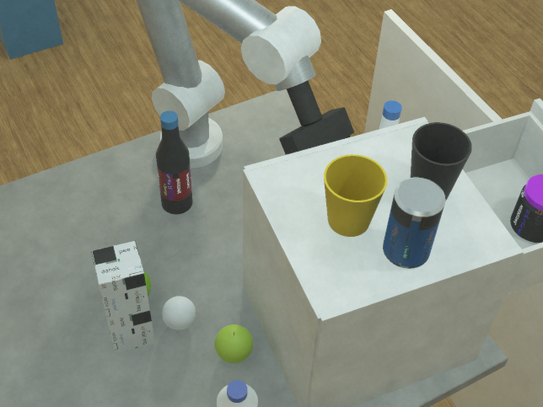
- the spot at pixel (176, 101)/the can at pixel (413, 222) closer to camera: the can at pixel (413, 222)
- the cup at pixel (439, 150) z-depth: 1.18 meters
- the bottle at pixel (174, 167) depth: 1.46 meters
